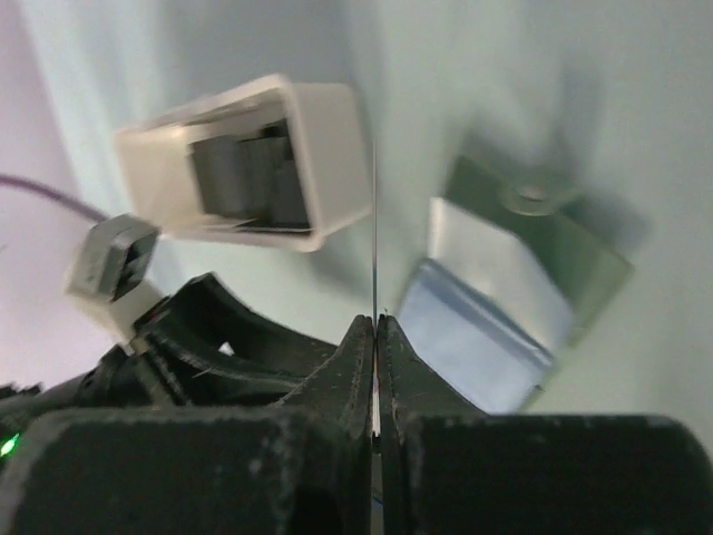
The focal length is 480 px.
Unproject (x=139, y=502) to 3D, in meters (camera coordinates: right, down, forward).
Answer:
(-0.014, 0.015, 0.032)

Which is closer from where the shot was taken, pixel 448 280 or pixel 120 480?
pixel 120 480

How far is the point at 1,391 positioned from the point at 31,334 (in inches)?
20.47

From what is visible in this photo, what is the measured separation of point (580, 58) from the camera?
20.4 cm

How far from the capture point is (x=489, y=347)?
0.282 meters

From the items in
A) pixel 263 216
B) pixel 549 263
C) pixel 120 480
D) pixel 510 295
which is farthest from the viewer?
pixel 263 216

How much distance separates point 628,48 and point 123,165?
41.0cm

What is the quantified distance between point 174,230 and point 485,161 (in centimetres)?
28.6

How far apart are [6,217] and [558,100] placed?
80.4 centimetres

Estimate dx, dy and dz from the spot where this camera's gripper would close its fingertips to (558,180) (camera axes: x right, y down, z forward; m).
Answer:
(0.092, -0.060, 0.078)

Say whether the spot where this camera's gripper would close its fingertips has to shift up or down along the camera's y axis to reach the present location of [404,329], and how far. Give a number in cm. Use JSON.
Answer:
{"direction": "down", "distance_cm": 2.4}

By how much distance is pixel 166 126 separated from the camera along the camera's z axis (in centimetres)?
40.5

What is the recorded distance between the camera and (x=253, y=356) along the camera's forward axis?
335 millimetres

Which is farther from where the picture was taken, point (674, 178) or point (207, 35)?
point (207, 35)

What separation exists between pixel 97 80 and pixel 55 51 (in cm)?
12.5

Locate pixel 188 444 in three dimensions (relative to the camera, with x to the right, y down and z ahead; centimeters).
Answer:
(-1.2, 1.2, 3.4)

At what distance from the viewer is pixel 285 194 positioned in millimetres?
319

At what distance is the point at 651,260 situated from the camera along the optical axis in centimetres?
20.9

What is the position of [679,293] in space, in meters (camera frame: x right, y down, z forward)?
(0.144, 0.012, 0.206)

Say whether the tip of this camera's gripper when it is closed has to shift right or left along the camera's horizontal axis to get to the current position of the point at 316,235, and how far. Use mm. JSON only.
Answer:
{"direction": "left", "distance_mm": 28}

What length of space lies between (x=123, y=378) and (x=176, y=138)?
256 mm

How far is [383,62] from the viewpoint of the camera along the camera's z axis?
10.94 inches

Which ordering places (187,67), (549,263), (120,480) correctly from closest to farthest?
(120,480) → (549,263) → (187,67)

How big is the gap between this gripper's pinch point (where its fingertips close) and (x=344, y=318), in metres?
0.235

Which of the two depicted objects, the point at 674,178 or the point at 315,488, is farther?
the point at 674,178

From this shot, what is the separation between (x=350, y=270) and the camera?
1.179ft

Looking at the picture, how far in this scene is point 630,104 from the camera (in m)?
0.196
